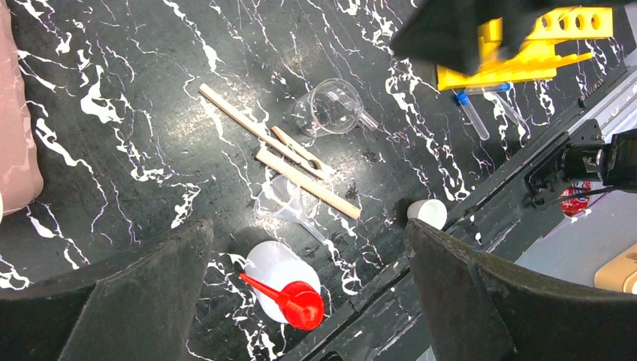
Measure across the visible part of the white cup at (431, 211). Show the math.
Real size ≈ 4.9 cm
Edges: (411, 204), (446, 217)
Size in pixels = √((446 - 411)² + (217 - 204)²) = 37 px
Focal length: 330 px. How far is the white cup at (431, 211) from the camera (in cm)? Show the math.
Depth = focal length · real size / size in pixels = 330 · 4.9 / 37 = 43.7 cm
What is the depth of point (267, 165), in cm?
38.0
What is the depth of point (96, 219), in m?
0.328
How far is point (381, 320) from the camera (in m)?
0.455
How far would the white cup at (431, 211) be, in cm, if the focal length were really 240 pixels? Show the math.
Depth = focal length · real size / size in pixels = 240 · 4.9 / 37 = 31.8 cm
